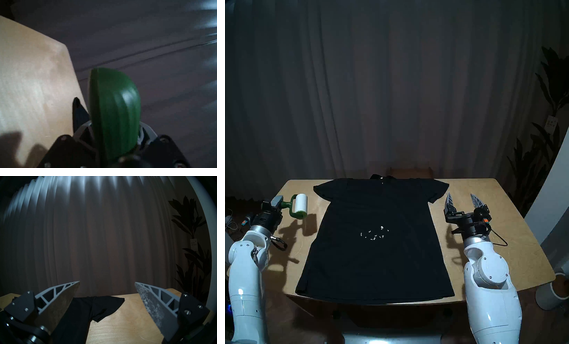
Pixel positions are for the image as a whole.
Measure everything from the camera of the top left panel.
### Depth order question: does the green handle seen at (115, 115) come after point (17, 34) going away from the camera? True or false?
False.

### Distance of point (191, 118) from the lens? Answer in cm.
100.2 cm.

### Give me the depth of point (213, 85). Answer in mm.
Approximately 959 mm.

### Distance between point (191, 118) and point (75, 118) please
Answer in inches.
About 47.4 in.

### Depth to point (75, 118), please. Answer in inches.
Maybe 12.0 in.

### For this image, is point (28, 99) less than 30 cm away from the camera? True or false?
True.

